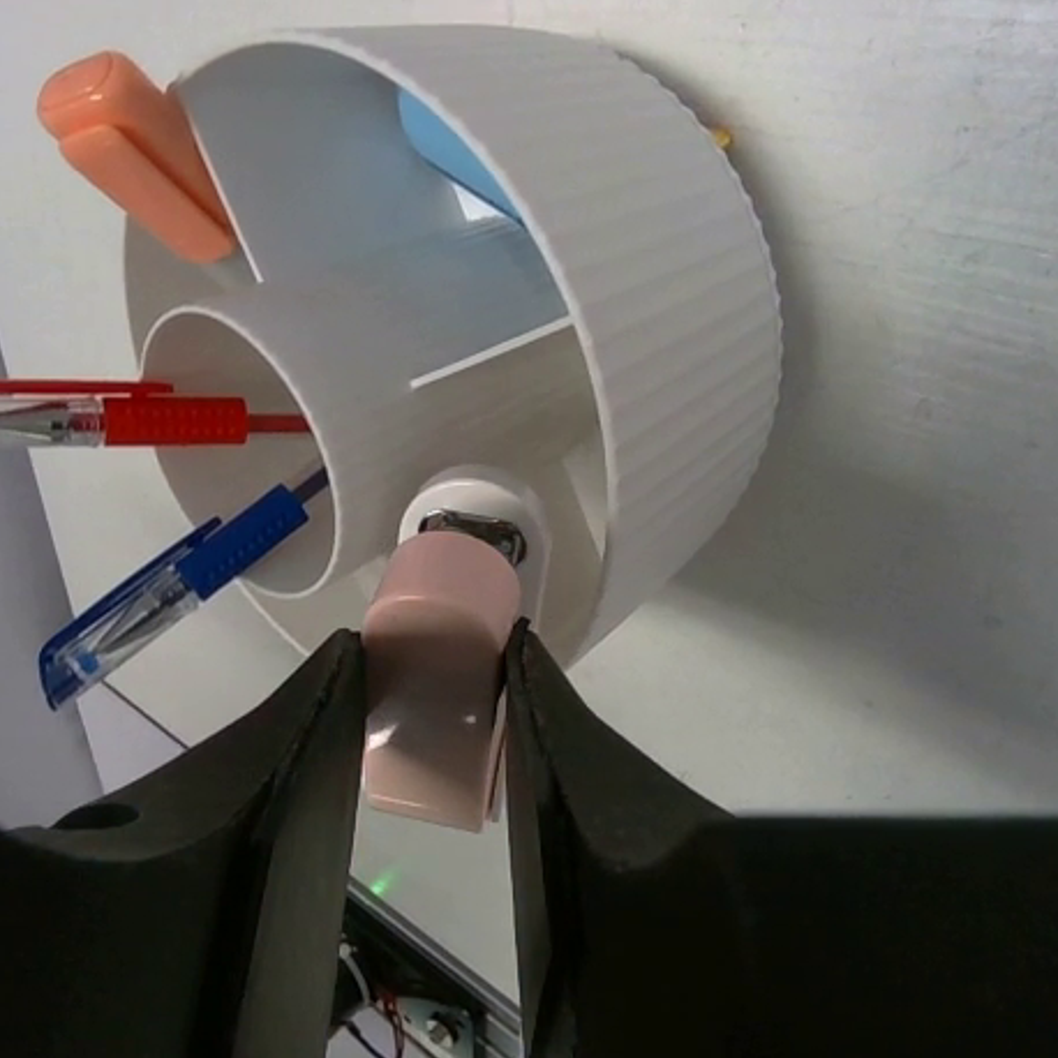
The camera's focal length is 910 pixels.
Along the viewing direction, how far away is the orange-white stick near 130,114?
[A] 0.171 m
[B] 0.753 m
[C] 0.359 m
A
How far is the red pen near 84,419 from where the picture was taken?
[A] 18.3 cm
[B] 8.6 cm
A
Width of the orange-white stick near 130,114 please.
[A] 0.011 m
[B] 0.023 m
B
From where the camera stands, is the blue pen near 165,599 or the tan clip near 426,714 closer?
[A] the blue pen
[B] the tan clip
B
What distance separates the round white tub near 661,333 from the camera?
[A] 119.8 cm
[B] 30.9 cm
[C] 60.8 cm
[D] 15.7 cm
D
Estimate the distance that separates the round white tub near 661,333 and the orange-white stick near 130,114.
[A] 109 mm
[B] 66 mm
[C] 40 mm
A
